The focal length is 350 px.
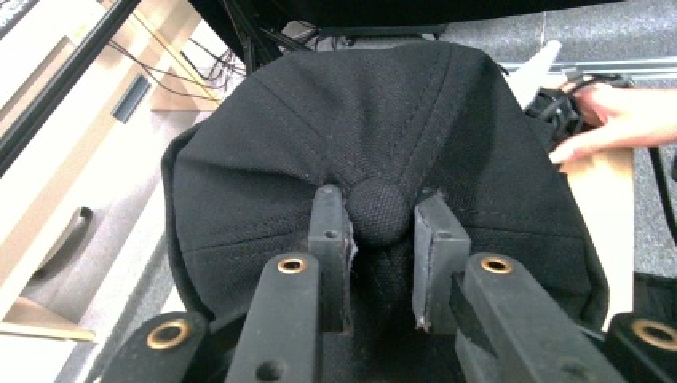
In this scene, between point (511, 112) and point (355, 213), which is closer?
point (355, 213)

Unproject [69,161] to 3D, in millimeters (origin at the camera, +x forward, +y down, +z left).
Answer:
(1226, -106, 961)

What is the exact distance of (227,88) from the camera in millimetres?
1816

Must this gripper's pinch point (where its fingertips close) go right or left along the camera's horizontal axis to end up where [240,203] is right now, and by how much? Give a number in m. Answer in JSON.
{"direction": "left", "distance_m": 0.043}

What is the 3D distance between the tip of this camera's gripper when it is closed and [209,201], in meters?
0.057

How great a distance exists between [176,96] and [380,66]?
1.864 metres

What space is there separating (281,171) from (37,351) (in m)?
1.711

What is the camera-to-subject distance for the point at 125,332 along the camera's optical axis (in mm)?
1323

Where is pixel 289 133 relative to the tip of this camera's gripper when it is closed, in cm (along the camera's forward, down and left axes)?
(0.8, -2.8, 2.7)

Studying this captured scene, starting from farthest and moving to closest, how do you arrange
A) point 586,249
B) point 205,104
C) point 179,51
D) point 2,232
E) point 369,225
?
point 205,104 → point 179,51 → point 2,232 → point 586,249 → point 369,225

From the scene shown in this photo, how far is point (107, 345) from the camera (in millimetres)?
1313

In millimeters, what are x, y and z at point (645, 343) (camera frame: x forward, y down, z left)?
(54, 24, -48)

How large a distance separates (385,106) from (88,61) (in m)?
1.167

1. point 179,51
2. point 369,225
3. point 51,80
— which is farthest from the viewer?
point 179,51

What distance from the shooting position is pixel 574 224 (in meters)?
0.113

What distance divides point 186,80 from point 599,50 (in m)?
1.668

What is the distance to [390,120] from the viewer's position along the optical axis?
114mm

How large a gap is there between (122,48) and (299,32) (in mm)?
817

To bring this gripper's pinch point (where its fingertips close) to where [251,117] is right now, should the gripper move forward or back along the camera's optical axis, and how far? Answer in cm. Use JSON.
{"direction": "forward", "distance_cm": 2.0}

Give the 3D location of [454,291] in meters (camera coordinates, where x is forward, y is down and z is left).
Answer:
(0.076, 0.022, -0.025)

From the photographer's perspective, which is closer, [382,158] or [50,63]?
[382,158]

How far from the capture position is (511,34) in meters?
1.391

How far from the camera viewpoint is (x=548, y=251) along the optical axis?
0.108 metres

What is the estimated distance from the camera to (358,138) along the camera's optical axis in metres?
0.111

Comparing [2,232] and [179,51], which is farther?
[179,51]

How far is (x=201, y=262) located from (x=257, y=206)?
26 millimetres

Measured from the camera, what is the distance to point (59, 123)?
46.11 inches
